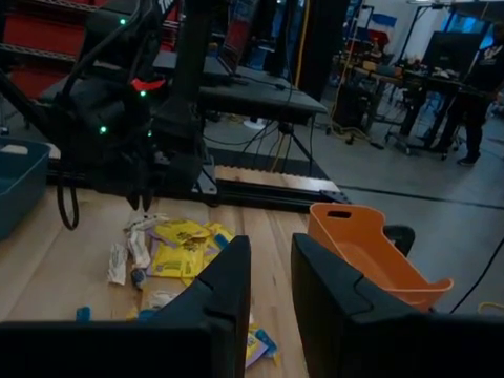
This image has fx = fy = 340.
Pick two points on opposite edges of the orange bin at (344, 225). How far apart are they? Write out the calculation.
True span ≈ 21.7 cm
Edge pixels: (317, 203), (441, 294)
Apparent span = √((441 − 317)² + (294 − 203)²) = 154 px
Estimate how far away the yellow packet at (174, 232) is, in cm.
55.2
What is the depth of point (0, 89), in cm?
53.0
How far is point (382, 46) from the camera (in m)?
4.894
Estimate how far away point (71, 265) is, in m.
0.451
